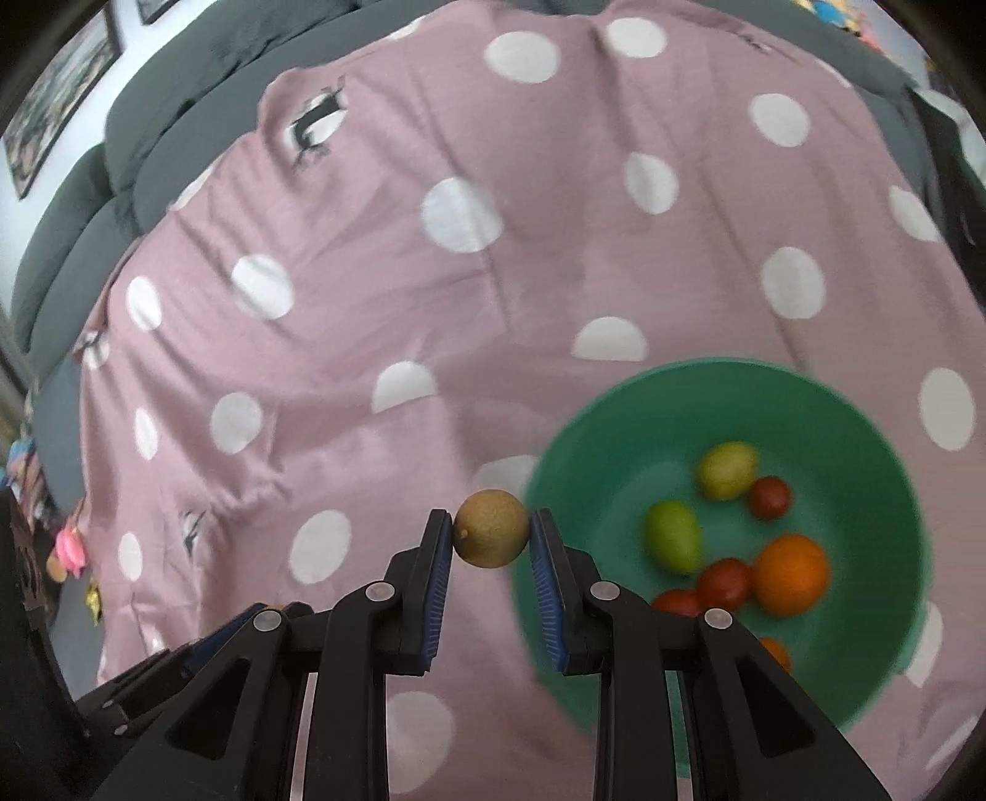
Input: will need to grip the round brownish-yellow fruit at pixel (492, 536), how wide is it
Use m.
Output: 0.024m
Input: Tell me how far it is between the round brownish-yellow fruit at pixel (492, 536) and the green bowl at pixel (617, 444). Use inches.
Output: 5.0in
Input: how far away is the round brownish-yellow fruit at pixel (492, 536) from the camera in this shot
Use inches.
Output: 4.3in
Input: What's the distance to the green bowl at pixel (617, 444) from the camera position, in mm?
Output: 213mm
